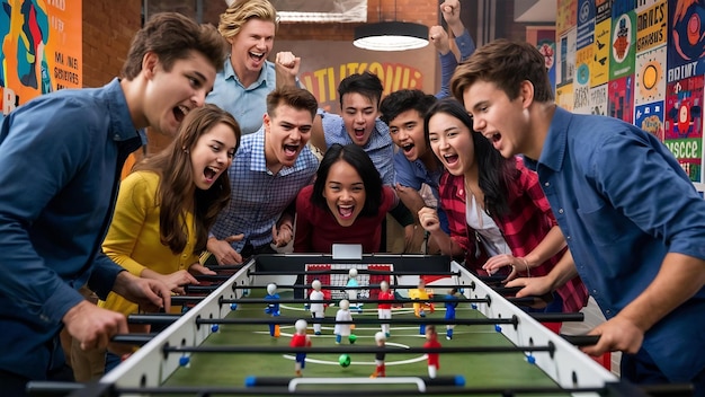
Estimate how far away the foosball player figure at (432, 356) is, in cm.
144.7
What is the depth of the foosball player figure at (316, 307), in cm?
212.1
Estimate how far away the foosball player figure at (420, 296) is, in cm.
227.1
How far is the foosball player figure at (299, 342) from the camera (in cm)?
158.0
